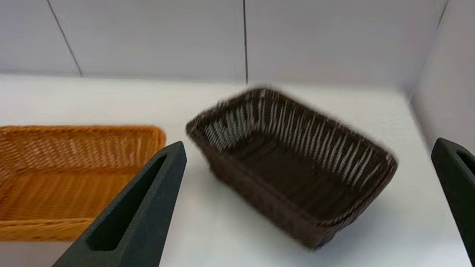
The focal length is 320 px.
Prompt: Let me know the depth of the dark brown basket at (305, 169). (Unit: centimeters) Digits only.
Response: 56.0

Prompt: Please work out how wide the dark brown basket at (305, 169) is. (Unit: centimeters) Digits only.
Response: 18.5

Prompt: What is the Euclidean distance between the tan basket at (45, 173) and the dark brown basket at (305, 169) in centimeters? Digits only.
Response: 44.1

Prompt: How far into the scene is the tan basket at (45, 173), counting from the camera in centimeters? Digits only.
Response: 53.7

